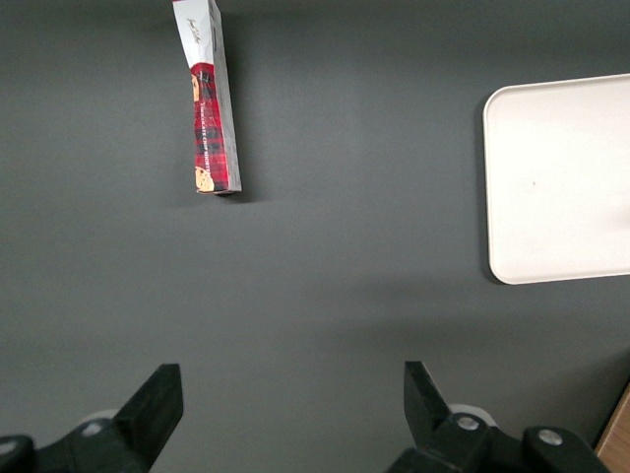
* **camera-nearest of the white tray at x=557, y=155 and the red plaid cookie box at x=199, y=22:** the red plaid cookie box
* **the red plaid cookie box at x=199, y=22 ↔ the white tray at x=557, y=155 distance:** 48 centimeters
